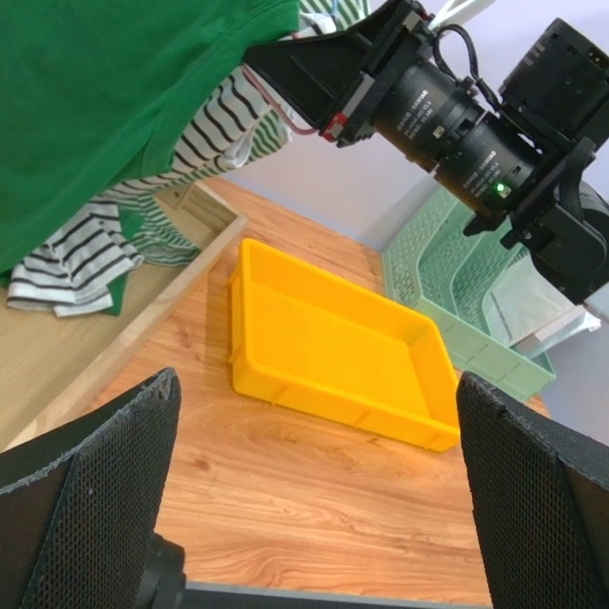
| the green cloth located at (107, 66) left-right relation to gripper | Left. |
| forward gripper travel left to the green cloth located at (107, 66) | 32.7 cm. |
